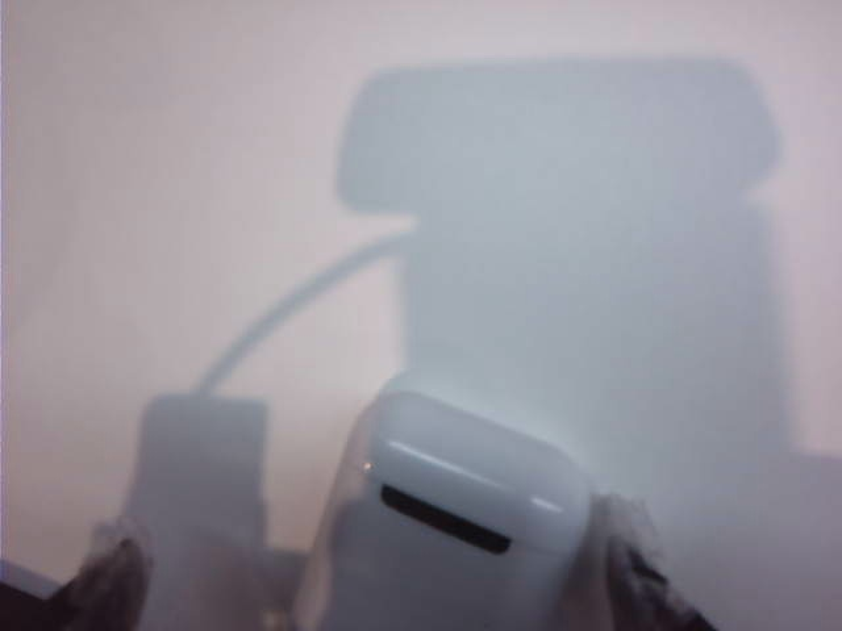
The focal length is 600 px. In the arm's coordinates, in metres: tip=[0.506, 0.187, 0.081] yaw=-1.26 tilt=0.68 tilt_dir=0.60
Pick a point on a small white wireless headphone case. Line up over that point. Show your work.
Small white wireless headphone case: at (454, 527)
Spot straight below the gripper: (388, 533)
Offset right in the image ≈ 0.011 m
Offset up in the image ≈ 0.002 m
Image right, in the arm's axes = (cos(yaw), sin(yaw)) = (cos(-1.26), sin(-1.26)) = (0.306, -0.952)
Image up, in the arm's axes = (-sin(yaw), cos(yaw)) = (0.952, 0.306)
Move = offset right · image right + offset up · image up = 0.011 · (0.306, -0.952) + 0.002 · (0.952, 0.306) = (0.005, -0.010) m
Goal = tip + move = (0.506, 0.187) + (0.005, -0.010) = (0.511, 0.177) m
Length of the move = √(0.005² + (-0.010)²) = 0.011 m
Already lined up (within 0.02 m)? 0.011 < 0.02, so yes
